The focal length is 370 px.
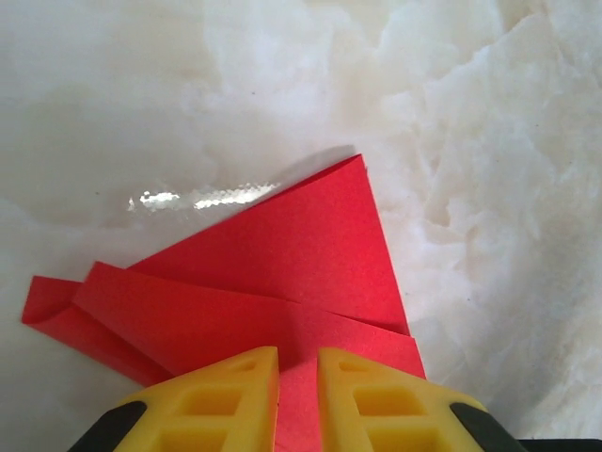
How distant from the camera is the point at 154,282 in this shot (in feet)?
0.253

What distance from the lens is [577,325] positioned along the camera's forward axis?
20.8 cm

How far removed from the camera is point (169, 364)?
0.081 m

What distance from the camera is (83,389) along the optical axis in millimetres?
73

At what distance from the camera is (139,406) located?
62mm

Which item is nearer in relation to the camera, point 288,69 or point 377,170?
point 288,69

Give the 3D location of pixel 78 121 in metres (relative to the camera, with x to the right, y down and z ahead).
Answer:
(-0.039, -0.019, 0.066)

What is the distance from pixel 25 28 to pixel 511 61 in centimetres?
15.1

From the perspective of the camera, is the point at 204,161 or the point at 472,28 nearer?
the point at 204,161

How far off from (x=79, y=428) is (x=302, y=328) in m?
0.054

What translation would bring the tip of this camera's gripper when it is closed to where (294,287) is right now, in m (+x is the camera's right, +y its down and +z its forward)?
(-0.001, -0.019, 0.001)

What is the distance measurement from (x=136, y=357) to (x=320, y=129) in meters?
0.068

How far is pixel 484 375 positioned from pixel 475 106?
0.112 meters

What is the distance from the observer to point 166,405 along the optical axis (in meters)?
0.063

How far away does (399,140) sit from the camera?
111 mm

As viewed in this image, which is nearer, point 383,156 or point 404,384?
point 404,384

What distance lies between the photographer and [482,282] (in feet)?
0.484

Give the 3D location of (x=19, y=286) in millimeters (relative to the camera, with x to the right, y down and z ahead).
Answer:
(-49, 10, 65)

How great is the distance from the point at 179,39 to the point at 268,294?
0.060 meters

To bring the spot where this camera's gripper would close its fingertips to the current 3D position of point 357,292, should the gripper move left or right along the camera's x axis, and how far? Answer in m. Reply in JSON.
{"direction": "right", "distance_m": 0.017}

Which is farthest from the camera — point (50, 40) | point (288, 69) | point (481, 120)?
point (481, 120)

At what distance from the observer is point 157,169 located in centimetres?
7.5

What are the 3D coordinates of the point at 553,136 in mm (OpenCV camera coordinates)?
(115, -41, 163)

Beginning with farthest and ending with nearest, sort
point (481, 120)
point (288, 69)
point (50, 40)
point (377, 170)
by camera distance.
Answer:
point (481, 120) > point (377, 170) > point (288, 69) > point (50, 40)

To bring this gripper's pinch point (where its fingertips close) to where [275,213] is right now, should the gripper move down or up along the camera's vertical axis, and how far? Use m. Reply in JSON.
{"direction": "up", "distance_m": 0.038}

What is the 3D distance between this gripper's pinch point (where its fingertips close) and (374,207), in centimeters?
4.8

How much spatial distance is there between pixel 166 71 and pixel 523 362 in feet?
0.646
